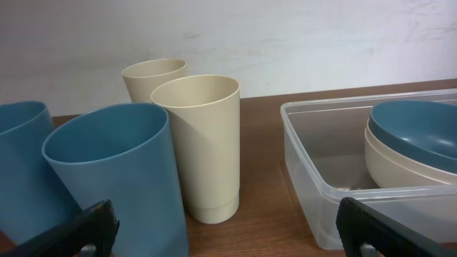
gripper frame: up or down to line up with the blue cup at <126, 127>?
Move down.

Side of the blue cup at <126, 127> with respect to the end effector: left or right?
It's left for the blue cup at <126, 127>.

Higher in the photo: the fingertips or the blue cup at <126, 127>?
In the photo, the blue cup at <126, 127> appears higher than the fingertips.

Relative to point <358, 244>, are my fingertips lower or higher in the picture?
The fingertips are higher in the picture.

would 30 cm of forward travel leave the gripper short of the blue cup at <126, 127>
no

